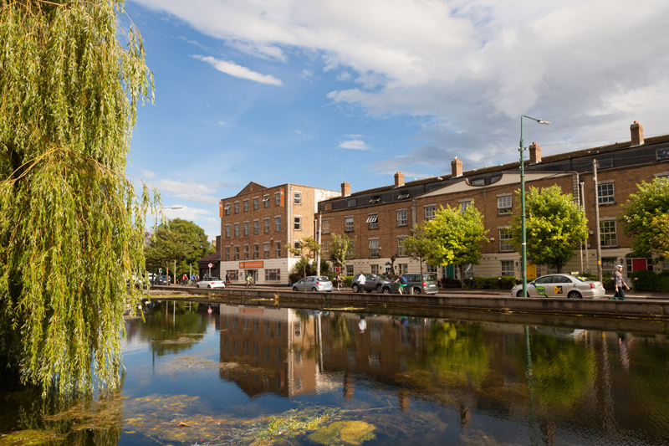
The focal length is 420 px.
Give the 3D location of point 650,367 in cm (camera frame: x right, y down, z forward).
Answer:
(676, 310, 904)

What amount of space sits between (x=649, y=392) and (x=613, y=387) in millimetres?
521

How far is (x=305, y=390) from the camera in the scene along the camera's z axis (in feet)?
26.6

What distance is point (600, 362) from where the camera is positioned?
9.63 meters

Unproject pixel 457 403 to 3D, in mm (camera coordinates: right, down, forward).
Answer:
(2046, 2995, 6996)

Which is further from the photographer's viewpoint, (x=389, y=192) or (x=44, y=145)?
(x=389, y=192)

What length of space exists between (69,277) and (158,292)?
40138 mm

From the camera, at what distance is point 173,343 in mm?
14242

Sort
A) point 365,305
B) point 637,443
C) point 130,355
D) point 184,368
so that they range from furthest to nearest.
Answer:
point 365,305, point 130,355, point 184,368, point 637,443

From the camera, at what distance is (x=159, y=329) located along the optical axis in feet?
58.6

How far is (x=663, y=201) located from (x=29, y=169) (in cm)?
3055

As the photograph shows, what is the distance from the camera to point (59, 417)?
6809mm

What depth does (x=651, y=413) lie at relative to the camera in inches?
246

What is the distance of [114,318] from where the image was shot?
779 centimetres

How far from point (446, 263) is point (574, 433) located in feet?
92.4

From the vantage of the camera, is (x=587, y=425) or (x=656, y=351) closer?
(x=587, y=425)

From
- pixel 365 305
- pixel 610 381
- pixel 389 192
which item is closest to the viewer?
pixel 610 381

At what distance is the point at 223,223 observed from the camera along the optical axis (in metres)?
62.1

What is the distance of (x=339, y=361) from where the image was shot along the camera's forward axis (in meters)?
10.6

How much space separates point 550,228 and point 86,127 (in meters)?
27.5

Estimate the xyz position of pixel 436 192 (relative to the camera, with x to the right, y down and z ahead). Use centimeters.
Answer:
(983, -297, 4050)

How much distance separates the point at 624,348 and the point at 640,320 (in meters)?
6.46
